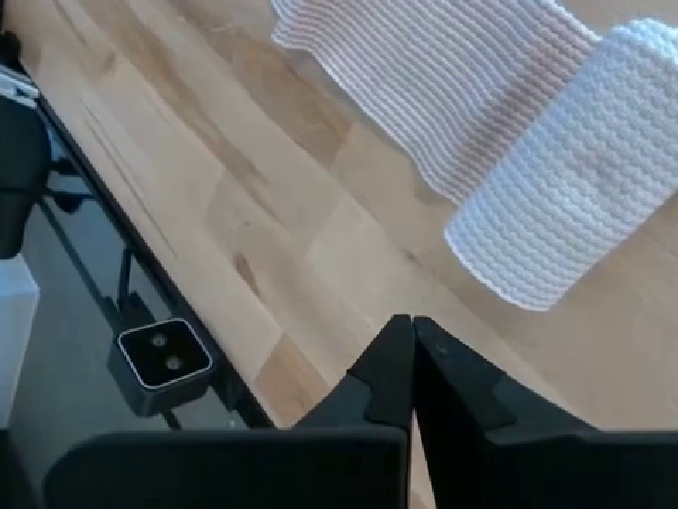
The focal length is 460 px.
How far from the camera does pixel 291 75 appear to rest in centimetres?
23.6

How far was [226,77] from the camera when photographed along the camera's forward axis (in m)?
0.269

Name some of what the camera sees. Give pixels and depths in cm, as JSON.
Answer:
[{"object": "roll", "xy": [603, 156], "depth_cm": 11.4}]

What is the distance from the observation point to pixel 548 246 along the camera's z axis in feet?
0.416

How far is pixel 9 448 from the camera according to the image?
3071 mm

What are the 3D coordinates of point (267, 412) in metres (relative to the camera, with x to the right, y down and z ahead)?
(-0.042, 0.093, 0.272)

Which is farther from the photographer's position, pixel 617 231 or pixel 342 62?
pixel 342 62

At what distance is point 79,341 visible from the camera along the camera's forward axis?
2202 mm

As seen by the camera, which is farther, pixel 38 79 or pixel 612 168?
pixel 38 79

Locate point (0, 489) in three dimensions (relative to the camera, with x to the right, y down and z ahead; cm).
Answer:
(-232.5, 162.1, 326.5)

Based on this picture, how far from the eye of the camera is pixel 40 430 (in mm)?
2670

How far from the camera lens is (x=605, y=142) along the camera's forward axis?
0.113 metres

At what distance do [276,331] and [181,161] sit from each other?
5.18 inches

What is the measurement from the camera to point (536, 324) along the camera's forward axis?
6.61 inches

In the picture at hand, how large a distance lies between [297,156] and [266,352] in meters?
0.114

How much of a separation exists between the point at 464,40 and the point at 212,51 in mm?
163

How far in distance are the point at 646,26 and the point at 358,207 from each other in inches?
5.19

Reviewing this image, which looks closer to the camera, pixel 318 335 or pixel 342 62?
pixel 342 62
